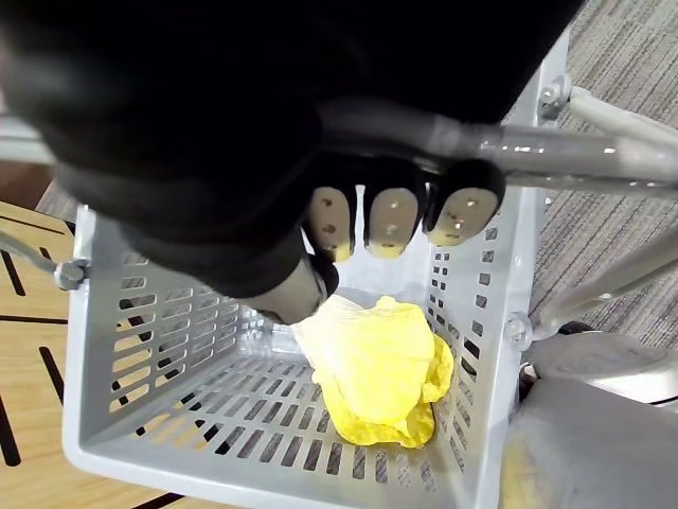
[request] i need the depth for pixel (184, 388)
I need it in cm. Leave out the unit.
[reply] 30.6
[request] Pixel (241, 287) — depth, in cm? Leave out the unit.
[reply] 7.7
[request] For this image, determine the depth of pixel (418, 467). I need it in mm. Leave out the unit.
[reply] 238
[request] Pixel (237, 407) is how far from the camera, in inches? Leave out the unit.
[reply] 11.3
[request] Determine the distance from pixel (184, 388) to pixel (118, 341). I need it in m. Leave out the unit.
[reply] 0.081
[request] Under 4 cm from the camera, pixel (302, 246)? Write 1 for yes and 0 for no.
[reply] 0
